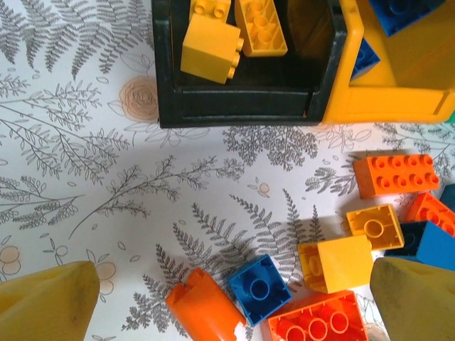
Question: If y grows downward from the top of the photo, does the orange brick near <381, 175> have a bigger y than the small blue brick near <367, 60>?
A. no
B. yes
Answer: B.

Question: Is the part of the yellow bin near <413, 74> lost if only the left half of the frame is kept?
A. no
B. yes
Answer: B.

